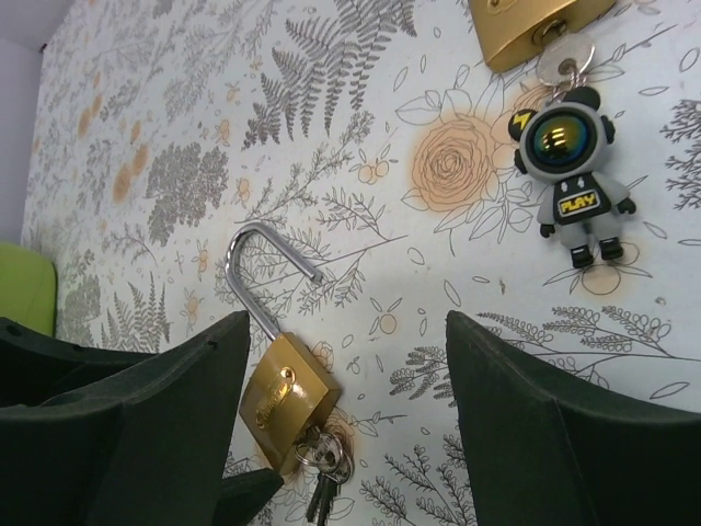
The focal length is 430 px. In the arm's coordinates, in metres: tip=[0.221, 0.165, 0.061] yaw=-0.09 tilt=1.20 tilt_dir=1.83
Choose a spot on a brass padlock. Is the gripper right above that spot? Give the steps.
Brass padlock: pixel (515, 30)
Spot straight below the gripper: (423, 329)
Offset right in the image: about 0.053 m
Offset up in the image: about 0.108 m
Image right, in the arm's axes = (cos(yaw), sin(yaw)) = (cos(-0.09), sin(-0.09)) = (0.996, -0.090)
Image up, in the arm's axes = (-sin(yaw), cos(yaw)) = (0.090, 0.996)
Move = offset right * image right + offset up * image up = 0.053 * (0.996, -0.090) + 0.108 * (0.090, 0.996) = (0.063, 0.103) m
New position = tip + move = (0.221, 0.165) + (0.063, 0.103) = (0.284, 0.268) m
Distance to move = sqrt(0.063^2 + 0.103^2) = 0.121 m
Lined up (within 0.02 m)? 0.121 >= 0.02, so no
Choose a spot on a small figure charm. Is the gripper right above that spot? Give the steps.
Small figure charm: pixel (563, 139)
Spot straight below the gripper: (423, 329)
Offset right in the image: about 0.067 m
Offset up in the image: about 0.057 m
Image right, in the arm's axes = (cos(yaw), sin(yaw)) = (cos(-0.09), sin(-0.09)) = (0.996, -0.090)
Image up, in the arm's axes = (-sin(yaw), cos(yaw)) = (0.090, 0.996)
Move = offset right * image right + offset up * image up = 0.067 * (0.996, -0.090) + 0.057 * (0.090, 0.996) = (0.072, 0.051) m
New position = tip + move = (0.221, 0.165) + (0.072, 0.051) = (0.293, 0.216) m
Distance to move = sqrt(0.072^2 + 0.051^2) = 0.088 m
Lined up (within 0.02 m)? 0.088 >= 0.02, so no
